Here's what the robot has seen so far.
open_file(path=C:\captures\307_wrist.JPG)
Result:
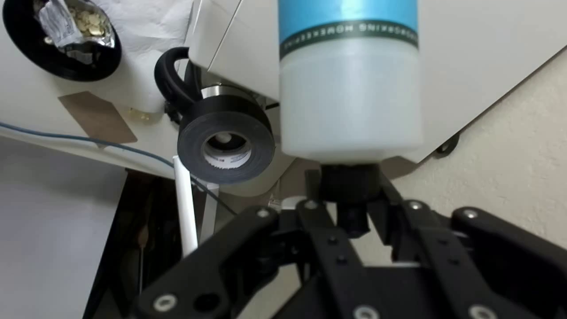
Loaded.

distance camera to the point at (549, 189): 36 cm.
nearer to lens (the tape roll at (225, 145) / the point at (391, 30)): The point at (391, 30).
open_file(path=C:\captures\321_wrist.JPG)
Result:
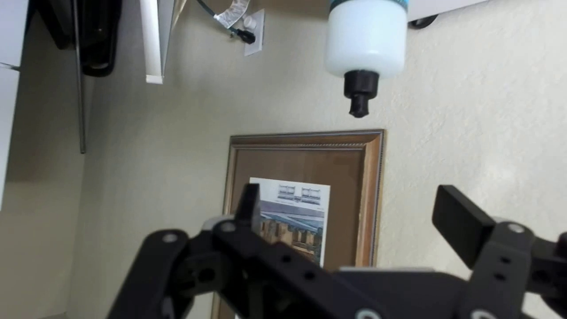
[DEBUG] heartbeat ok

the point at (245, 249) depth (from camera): 10 cm.
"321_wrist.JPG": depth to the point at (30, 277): 155 cm.
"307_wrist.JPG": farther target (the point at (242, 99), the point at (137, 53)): The point at (137, 53).
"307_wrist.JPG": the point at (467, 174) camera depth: 44 cm.
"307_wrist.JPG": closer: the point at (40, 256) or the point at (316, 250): The point at (316, 250).
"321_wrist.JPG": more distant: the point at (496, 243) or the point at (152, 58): The point at (152, 58).
